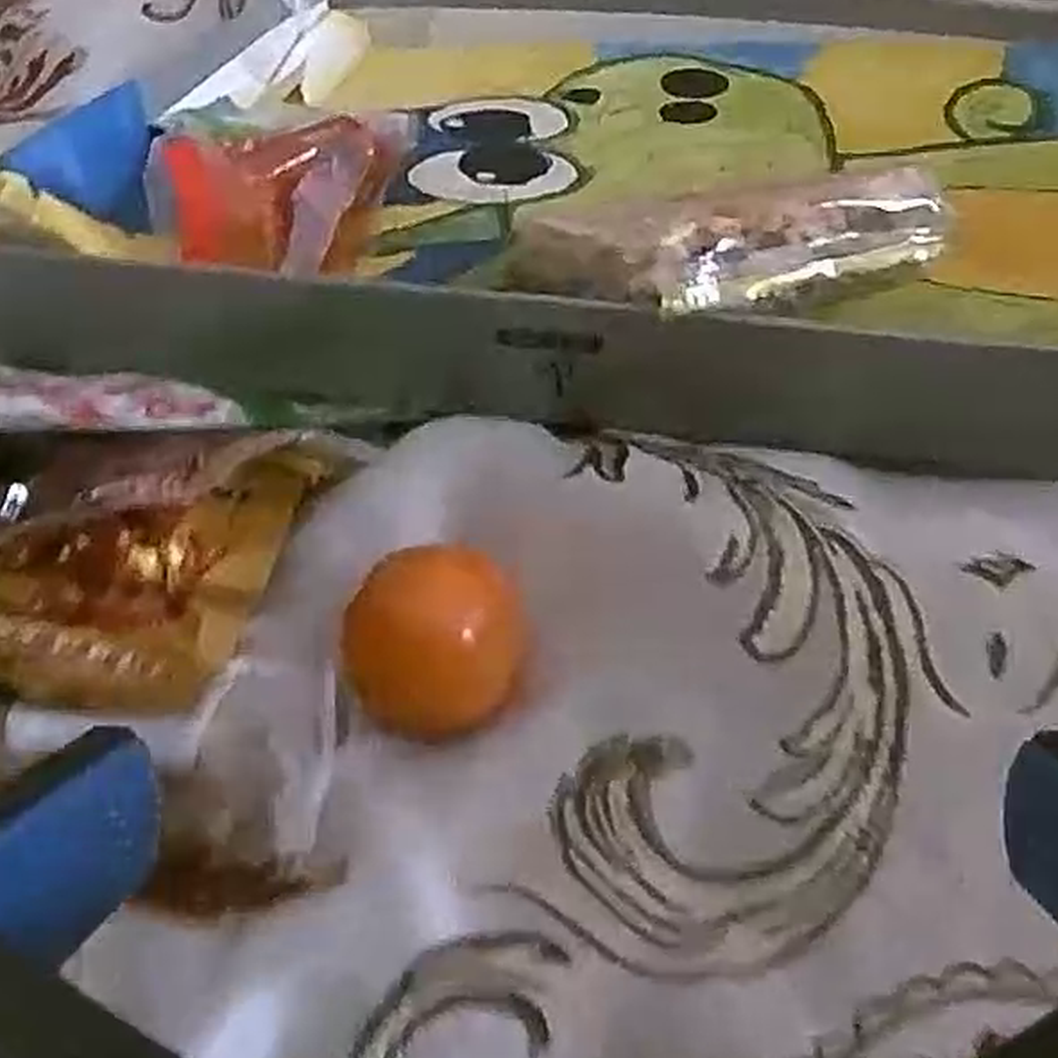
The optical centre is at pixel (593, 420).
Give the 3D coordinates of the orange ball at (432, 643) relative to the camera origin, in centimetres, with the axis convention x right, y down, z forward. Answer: (-2.5, 3.8, 22.1)
